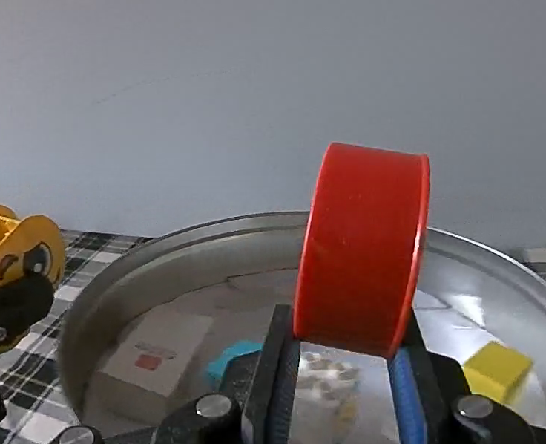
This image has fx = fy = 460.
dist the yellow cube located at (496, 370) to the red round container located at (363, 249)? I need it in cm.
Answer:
Roughly 12.1 centimeters.
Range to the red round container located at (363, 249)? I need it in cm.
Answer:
Roughly 9.4 centimeters.
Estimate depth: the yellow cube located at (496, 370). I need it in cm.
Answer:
Roughly 16.9 centimeters.
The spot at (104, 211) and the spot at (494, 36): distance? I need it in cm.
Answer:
Roughly 41.7 centimeters.
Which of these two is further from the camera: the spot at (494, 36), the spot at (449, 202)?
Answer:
The spot at (449, 202).
